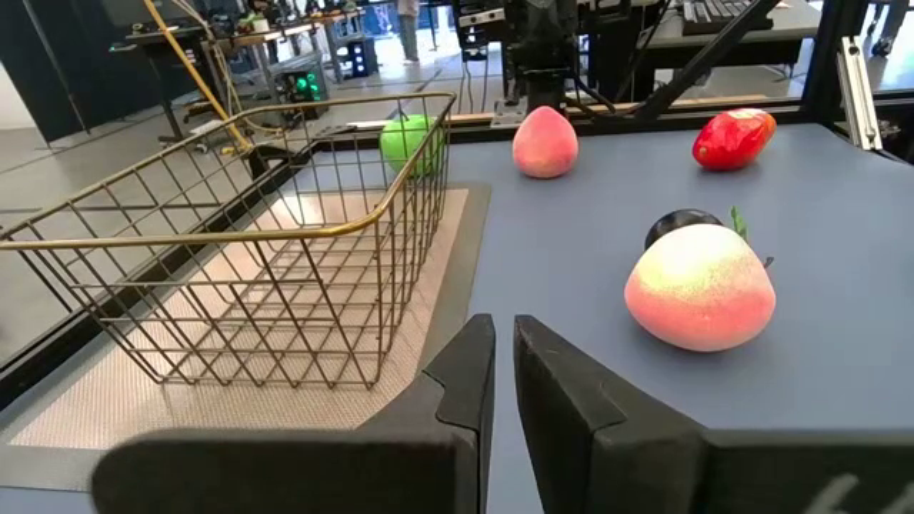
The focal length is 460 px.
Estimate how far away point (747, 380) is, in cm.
27.5
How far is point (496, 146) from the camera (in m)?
0.698
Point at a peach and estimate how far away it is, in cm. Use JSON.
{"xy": [544, 137], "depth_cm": 53.7}
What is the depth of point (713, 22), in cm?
92.7
